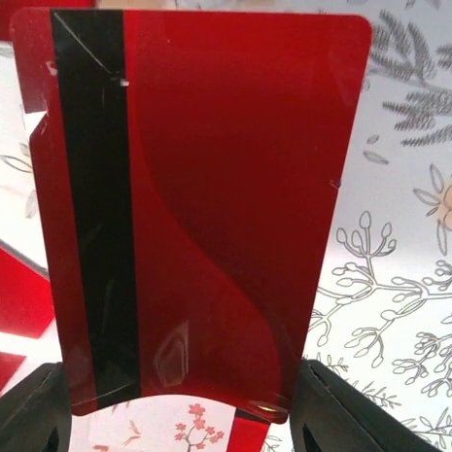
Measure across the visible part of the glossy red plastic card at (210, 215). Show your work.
Actual size ≈ 5.2 cm
Edge pixels: (41, 211), (331, 218)
Size in pixels = √((331 - 41)² + (218 - 211)²) = 290 px
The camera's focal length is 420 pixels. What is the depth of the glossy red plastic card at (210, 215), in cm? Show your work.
Distance from the camera = focal length × actual size / size in pixels = 420 × 5.2 / 290 = 7.5 cm
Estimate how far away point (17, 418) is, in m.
0.07
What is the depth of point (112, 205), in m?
0.08
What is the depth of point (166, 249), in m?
0.08
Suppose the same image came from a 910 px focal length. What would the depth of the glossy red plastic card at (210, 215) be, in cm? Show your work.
Distance from the camera = focal length × actual size / size in pixels = 910 × 5.2 / 290 = 16.3 cm
